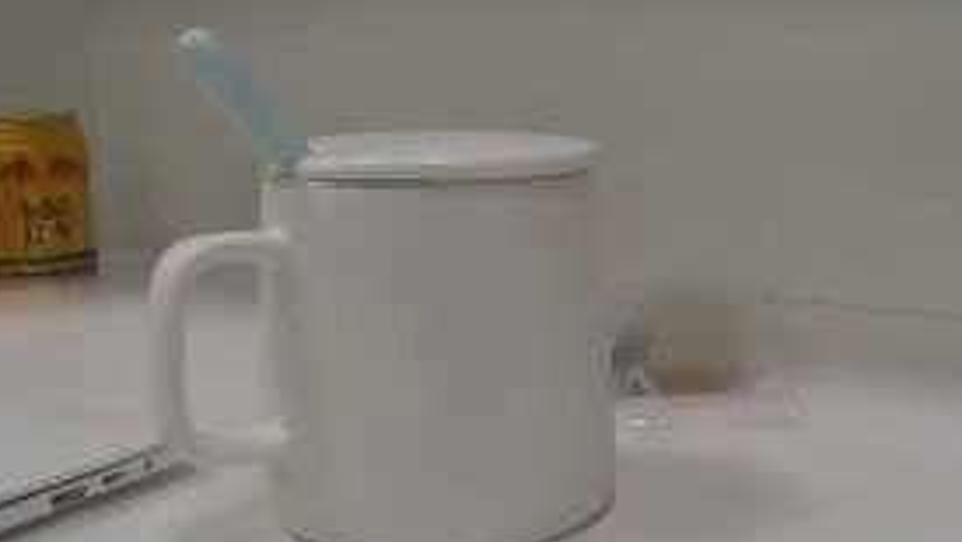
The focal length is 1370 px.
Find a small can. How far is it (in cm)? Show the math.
Location: (22, 197)
Edges: (20, 112), (33, 276)
Apparent span = sqrt((33 - 20)^2 + (276 - 112)^2) = 165 px
Physical span ≈ 8.7 cm
Distance from the camera = focal length * physical span / apparent span = 1370 * 8.7 / 165 = 72.2 cm
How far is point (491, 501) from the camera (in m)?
0.339
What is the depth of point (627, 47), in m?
0.667
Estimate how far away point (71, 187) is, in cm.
73.6
